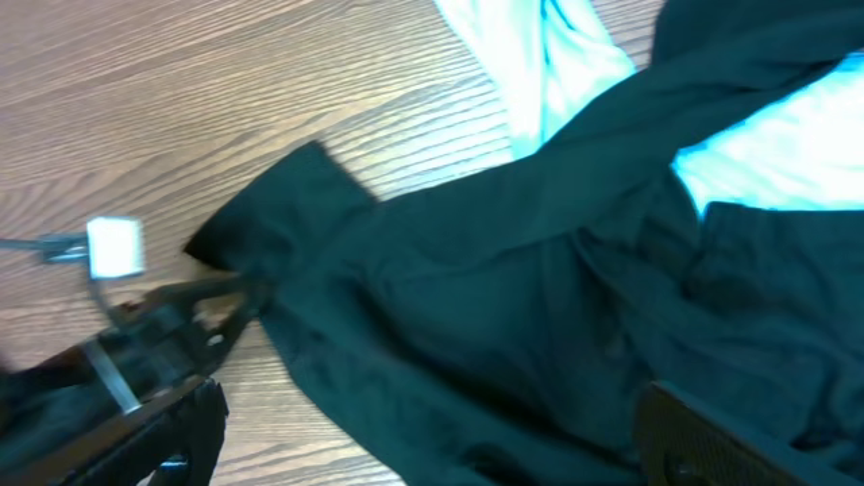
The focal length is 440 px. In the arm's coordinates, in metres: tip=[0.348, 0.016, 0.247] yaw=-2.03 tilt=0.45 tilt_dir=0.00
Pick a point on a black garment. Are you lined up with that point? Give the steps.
Black garment: pixel (493, 297)
Where the gripper would land: (496, 278)
Offset right in the image ≈ -0.001 m
Offset up in the image ≈ -0.015 m
Image right, in the arm's axes = (cos(yaw), sin(yaw)) = (cos(-2.03), sin(-2.03)) = (-0.443, -0.896)
Image up, in the arm's axes = (-sin(yaw), cos(yaw)) = (0.896, -0.443)
Move = offset right × image right + offset up × image up = -0.001 × (-0.443, -0.896) + (-0.015) × (0.896, -0.443) = (-0.013, 0.008) m
Goal = tip + move = (0.348, 0.016) + (-0.013, 0.008) = (0.335, 0.024) m
Distance to move = √((-0.013)² + 0.008²) = 0.015 m
Lined up (within 0.02 m)? 0.015 < 0.02, so yes
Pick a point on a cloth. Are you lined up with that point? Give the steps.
Cloth: pixel (537, 41)
Where the gripper would land: (496, 278)
Offset right in the image ≈ 0.030 m
Offset up in the image ≈ 0.182 m
Image right, in the arm's axes = (cos(yaw), sin(yaw)) = (cos(-2.03), sin(-2.03)) = (-0.443, -0.896)
Image up, in the arm's axes = (-sin(yaw), cos(yaw)) = (0.896, -0.443)
Move = offset right × image right + offset up × image up = 0.030 × (-0.443, -0.896) + 0.182 × (0.896, -0.443) = (0.150, -0.108) m
Goal = tip + move = (0.348, 0.016) + (0.150, -0.108) = (0.498, -0.092) m
Distance to move = √(0.150² + (-0.108)²) = 0.185 m
Lined up (within 0.02 m)? 0.185 ≥ 0.02, so no
